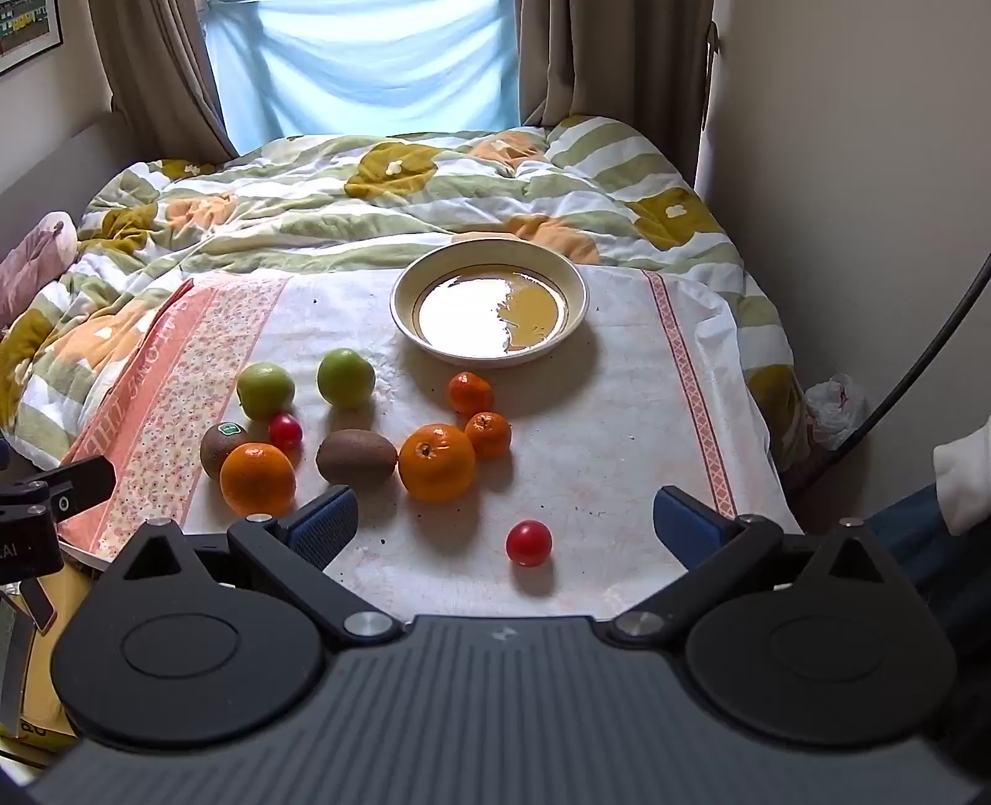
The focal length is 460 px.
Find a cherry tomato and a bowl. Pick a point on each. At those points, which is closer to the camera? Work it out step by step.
Cherry tomato: at (528, 543), depth ~ 30.0 cm
Bowl: at (469, 295), depth ~ 50.2 cm
Compare the depths: 30.0 < 50.2
Answer: cherry tomato
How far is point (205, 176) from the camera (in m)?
1.223
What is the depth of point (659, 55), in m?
1.124
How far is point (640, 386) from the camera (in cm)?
41.9
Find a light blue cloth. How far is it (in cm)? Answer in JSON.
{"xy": [294, 65], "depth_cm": 128.1}
